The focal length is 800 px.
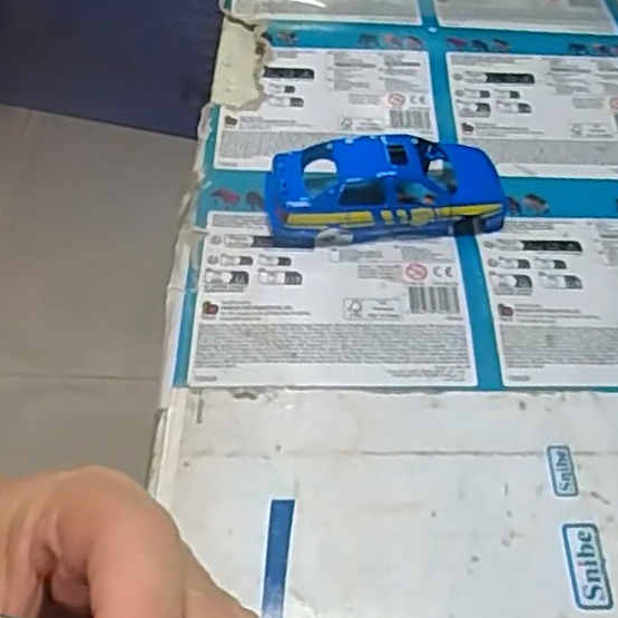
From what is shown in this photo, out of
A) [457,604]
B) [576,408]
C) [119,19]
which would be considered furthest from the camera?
[119,19]

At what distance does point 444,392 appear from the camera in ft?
1.243

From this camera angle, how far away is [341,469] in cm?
35.7

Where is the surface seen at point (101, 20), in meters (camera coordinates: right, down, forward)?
(-0.338, -0.475, 1.299)

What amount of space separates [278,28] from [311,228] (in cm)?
19.0

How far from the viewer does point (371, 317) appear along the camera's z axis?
39.9 cm

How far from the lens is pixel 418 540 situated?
1.118 ft

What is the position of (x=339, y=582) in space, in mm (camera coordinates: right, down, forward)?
(13, 104, 331)

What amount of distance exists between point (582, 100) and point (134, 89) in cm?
106.4

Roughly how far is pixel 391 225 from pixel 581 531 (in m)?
0.172

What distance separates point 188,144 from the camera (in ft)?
5.277

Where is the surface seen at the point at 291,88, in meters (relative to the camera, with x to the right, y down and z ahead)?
(-0.011, -0.142, 0.503)

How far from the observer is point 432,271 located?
416 millimetres

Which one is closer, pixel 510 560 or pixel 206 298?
pixel 510 560

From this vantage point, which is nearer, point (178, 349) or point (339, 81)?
point (178, 349)

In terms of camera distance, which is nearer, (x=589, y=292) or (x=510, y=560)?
(x=510, y=560)

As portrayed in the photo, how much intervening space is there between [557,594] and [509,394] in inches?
3.45

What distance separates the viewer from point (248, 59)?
20.46 inches

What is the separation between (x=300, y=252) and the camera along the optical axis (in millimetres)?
423

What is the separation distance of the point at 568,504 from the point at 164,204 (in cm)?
142.1

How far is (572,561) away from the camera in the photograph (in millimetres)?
336

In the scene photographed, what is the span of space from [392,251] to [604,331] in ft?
0.378

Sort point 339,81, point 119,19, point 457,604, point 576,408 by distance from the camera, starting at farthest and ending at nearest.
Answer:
1. point 119,19
2. point 339,81
3. point 576,408
4. point 457,604
